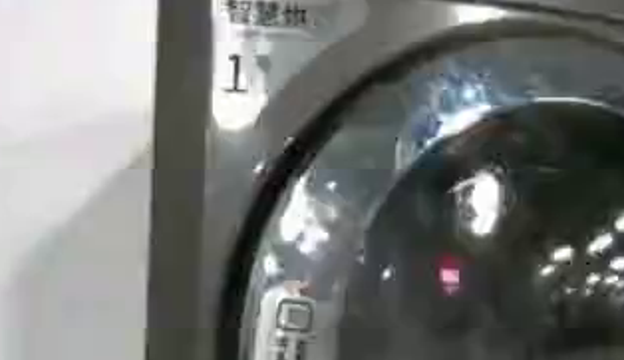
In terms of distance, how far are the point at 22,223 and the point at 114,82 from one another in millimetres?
308

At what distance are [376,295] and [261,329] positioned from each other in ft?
0.388

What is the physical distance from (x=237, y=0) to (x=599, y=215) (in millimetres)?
375

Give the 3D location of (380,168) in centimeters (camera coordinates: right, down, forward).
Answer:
(5.4, -0.9, 50.6)

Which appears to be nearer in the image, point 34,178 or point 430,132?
point 430,132

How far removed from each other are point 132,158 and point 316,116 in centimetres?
82.8

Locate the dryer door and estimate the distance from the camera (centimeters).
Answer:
(551, 281), 58.3 centimeters

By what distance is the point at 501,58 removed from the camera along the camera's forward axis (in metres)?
0.548

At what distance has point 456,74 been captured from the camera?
0.536 meters

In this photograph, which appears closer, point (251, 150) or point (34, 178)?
point (251, 150)

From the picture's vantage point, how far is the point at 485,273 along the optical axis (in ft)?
1.880

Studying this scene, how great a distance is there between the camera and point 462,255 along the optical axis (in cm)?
57.4

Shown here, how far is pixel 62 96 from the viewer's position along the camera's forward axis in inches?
52.09

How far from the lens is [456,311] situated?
0.562 meters

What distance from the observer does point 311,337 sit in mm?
473

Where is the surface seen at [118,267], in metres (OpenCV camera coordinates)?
(-0.351, 0.165, 1.267)

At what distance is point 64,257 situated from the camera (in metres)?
1.264
